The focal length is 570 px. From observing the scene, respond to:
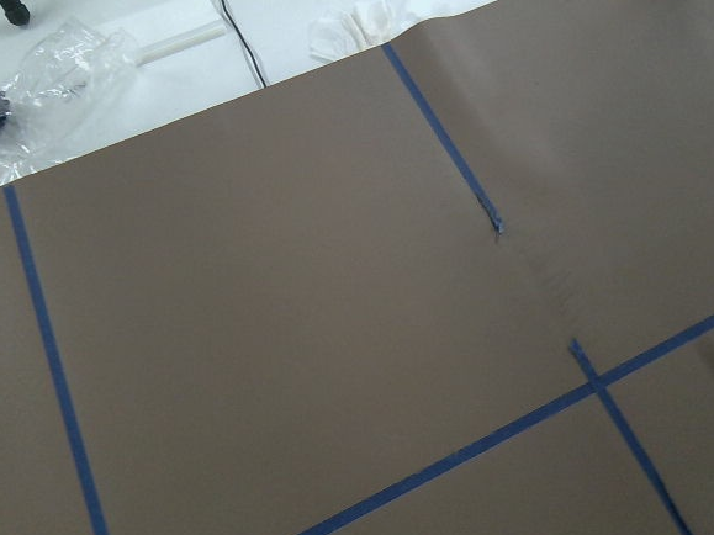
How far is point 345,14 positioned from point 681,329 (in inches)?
21.44

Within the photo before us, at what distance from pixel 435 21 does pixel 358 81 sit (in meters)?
0.12

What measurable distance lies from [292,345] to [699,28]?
56.3 centimetres

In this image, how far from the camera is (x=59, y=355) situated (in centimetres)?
47.8

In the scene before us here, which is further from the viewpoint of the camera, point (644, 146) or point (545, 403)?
point (644, 146)

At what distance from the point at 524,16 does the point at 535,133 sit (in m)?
0.15

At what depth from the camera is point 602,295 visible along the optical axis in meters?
0.51

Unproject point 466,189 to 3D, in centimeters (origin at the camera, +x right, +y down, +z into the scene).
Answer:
(10.5, -7.5, 54.7)

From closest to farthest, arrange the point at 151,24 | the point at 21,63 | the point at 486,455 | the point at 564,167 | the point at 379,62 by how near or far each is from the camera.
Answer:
the point at 486,455, the point at 564,167, the point at 379,62, the point at 21,63, the point at 151,24

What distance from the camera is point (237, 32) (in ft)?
2.40

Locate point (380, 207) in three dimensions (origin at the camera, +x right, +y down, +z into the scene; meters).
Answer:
(0.022, -0.056, 0.537)

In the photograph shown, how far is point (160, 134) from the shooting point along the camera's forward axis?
1.835 ft

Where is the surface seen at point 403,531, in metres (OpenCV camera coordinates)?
(0.035, 0.201, 0.438)

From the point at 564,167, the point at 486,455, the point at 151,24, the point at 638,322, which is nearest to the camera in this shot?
the point at 486,455

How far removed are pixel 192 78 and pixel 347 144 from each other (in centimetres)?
26.4

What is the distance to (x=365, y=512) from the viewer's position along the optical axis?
0.44 metres

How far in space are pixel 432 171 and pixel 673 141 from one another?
0.816 feet

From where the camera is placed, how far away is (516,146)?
1.860ft

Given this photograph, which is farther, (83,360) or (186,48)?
(186,48)

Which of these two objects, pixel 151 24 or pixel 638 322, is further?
pixel 151 24

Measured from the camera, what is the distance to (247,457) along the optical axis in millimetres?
453

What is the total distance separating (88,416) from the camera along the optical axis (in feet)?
1.51

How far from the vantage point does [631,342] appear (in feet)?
1.63
